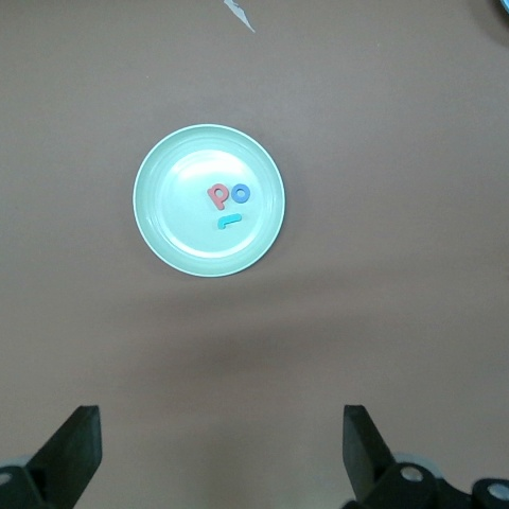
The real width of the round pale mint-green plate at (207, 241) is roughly 0.198 meters.
